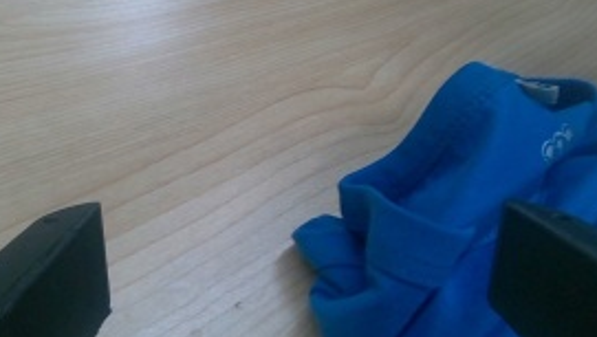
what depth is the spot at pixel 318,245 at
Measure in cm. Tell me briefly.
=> Around 16.6 centimeters.
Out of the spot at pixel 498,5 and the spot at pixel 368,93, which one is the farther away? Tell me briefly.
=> It would be the spot at pixel 498,5.
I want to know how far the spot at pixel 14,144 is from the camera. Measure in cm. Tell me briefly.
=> The depth is 17.1 centimeters.
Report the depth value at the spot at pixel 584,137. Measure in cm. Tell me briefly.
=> The spot at pixel 584,137 sits about 17.8 centimeters away.
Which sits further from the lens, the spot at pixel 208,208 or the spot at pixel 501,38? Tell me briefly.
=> That's the spot at pixel 501,38.
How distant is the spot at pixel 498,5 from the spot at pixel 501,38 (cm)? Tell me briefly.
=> Close to 4.1 centimeters.
